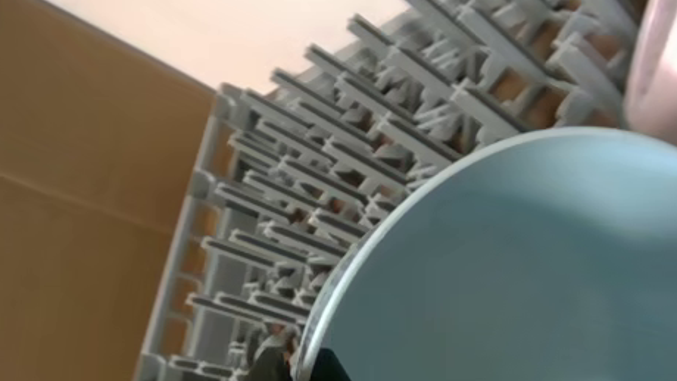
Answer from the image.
please estimate depth for the point at [608, 180]
(Unit: centimetres)
10.2
Estimate, in the real 3D scene, the distance from the point at [312, 162] to the point at [608, 180]. (Unit: centimetres)
36.2
Kindly provide the distance between the point at [315, 256] and the point at [614, 324]. (Unit: centimetres)
30.3
Can you tell me whether the point at [579, 81] or the point at [312, 162] is closer to the camera?
point at [579, 81]
Which lies at the greater depth: the point at [614, 324] or the point at [514, 171]?
point at [614, 324]
Is the point at [315, 256] more distant from the camera than 80 cm? (Y/N)
N.
